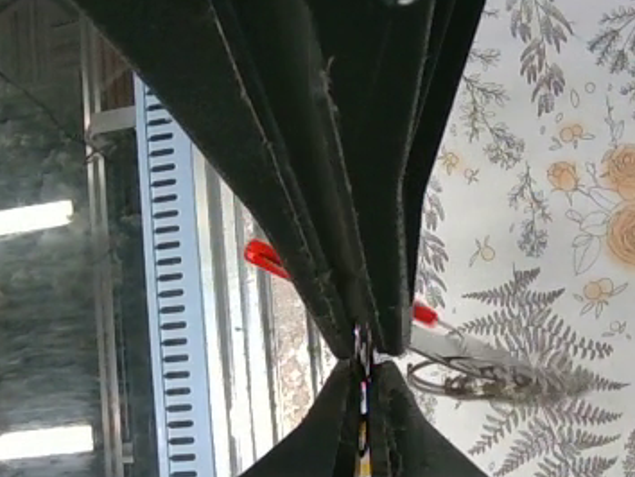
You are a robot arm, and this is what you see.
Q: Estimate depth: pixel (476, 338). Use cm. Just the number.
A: 42.4
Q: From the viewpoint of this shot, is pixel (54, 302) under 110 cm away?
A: yes
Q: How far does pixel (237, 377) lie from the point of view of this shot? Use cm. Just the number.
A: 46.1
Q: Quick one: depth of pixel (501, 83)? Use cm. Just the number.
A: 44.2
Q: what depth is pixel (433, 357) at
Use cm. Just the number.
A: 43.0
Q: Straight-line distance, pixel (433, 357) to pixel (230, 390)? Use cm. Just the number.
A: 13.5
